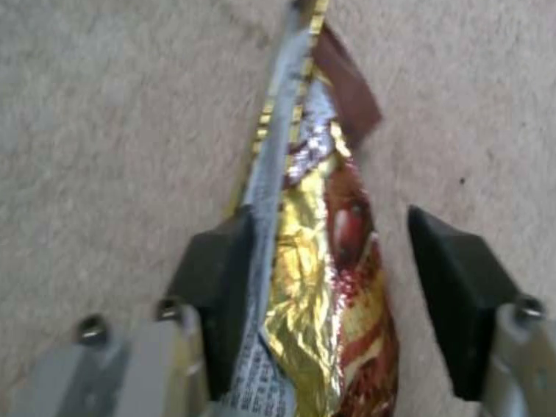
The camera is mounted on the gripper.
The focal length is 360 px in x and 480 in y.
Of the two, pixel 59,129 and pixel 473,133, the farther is pixel 473,133.
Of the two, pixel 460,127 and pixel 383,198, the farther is pixel 460,127.
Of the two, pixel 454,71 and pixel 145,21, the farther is pixel 454,71.
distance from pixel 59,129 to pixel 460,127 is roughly 186 mm
